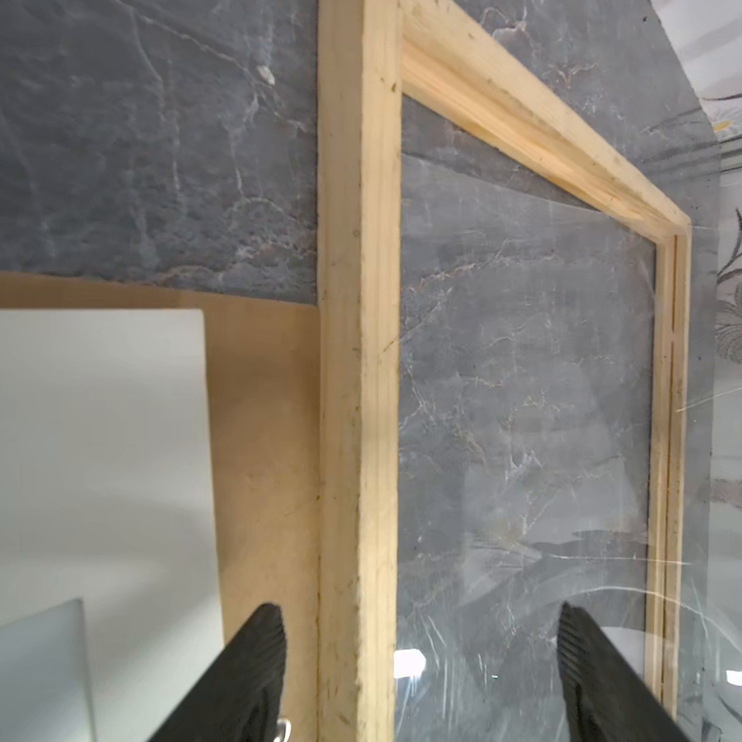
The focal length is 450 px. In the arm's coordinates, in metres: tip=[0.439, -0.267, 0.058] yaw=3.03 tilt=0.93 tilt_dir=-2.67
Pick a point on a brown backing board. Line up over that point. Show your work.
Brown backing board: pixel (262, 335)
Going straight down, the gripper lands at: (296, 565)
Error right in the picture ≈ -0.011 m
Error up in the picture ≈ 0.058 m
Picture right, in the arm's axes = (cos(yaw), sin(yaw)) = (cos(3.03), sin(3.03)) = (-0.994, 0.111)
Picture up, in the arm's axes = (-sin(yaw), cos(yaw)) = (-0.111, -0.994)
Move = error right × picture right + error up × picture up = -0.011 × (-0.994, 0.111) + 0.058 × (-0.111, -0.994) = (0.004, -0.059) m
New position = tip + move = (0.439, -0.267) + (0.004, -0.059) = (0.443, -0.326) m
Distance to move = √(0.004² + (-0.059)²) = 0.059 m
Lined up before the move (within 0.02 m)? 0.059 ≥ 0.02, so no
